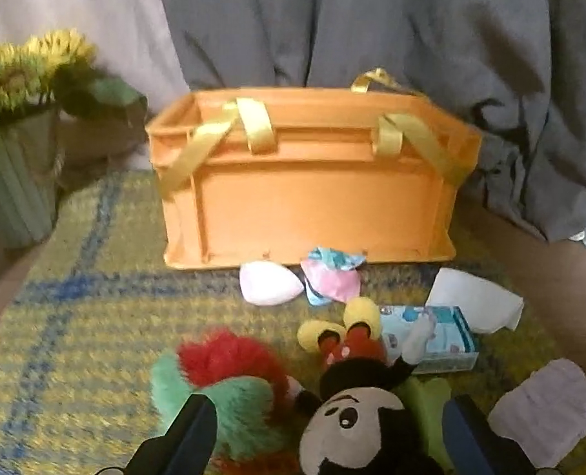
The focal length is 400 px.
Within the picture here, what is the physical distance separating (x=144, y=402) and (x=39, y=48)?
0.43 meters

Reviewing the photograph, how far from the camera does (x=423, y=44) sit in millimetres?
511

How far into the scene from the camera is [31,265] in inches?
15.45

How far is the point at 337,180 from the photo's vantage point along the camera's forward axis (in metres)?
0.34

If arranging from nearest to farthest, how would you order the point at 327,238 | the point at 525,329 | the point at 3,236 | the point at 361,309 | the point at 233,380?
the point at 233,380 → the point at 361,309 → the point at 525,329 → the point at 327,238 → the point at 3,236

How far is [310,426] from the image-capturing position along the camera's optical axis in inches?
7.26

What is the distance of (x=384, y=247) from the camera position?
381 millimetres

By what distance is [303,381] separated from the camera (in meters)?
0.26

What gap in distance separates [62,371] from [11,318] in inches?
4.32

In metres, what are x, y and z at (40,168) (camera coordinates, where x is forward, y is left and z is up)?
(0.413, 0.309, 0.096)

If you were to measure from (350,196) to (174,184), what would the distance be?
152 millimetres

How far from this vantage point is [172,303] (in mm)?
330

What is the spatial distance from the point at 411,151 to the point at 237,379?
0.23 metres

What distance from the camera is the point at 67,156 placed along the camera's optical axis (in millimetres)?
571

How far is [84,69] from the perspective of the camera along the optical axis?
44.9 cm

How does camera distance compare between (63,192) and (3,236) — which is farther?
(63,192)

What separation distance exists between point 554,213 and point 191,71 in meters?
0.56

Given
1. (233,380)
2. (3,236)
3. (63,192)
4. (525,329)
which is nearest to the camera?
(233,380)

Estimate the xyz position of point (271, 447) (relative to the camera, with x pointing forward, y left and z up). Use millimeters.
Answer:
(195, 14, -114)

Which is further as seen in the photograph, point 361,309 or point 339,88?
point 339,88

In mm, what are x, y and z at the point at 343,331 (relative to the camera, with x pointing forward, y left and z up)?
(266, -34, -65)

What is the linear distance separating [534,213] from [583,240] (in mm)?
92
